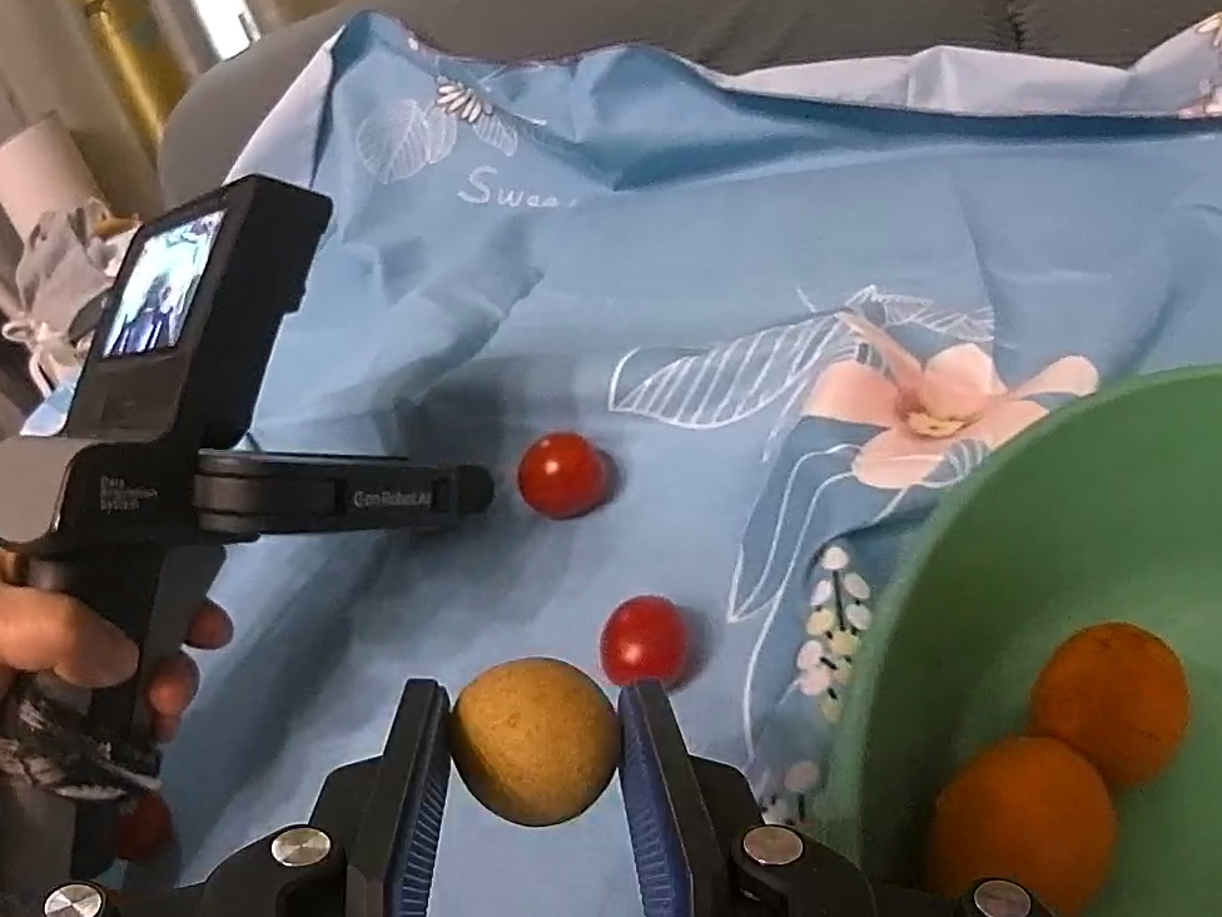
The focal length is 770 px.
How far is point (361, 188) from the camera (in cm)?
53.3
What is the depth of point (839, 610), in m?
0.178
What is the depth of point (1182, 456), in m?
0.136
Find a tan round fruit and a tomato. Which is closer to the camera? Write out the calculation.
Tan round fruit: pixel (535, 737), depth: about 10.7 cm
Tomato: pixel (646, 640), depth: about 21.2 cm
Compare the depths: 10.7 < 21.2
Closer to the camera: tan round fruit
